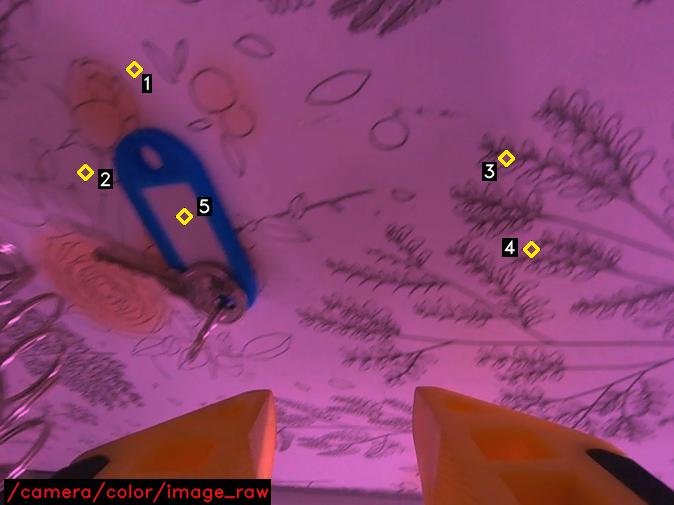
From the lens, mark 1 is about 7.4 centimetres away.
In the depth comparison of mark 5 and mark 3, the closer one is mark 3.
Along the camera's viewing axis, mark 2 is 9.3 centimetres out.
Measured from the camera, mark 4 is 7.5 centimetres away.
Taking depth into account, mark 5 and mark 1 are 3.1 centimetres apart.
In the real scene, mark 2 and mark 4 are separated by 9.6 centimetres, point to point.
